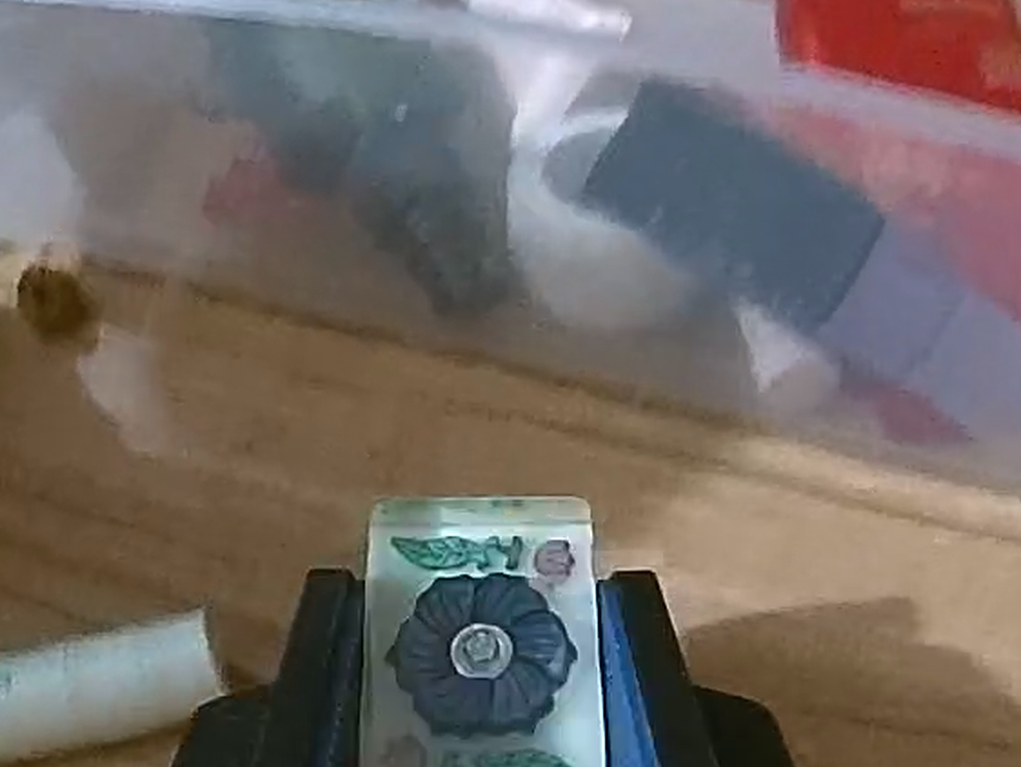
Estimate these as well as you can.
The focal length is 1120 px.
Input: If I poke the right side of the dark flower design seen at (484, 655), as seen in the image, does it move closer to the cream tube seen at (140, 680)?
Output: Yes
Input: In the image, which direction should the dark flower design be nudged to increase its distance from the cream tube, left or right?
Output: Right
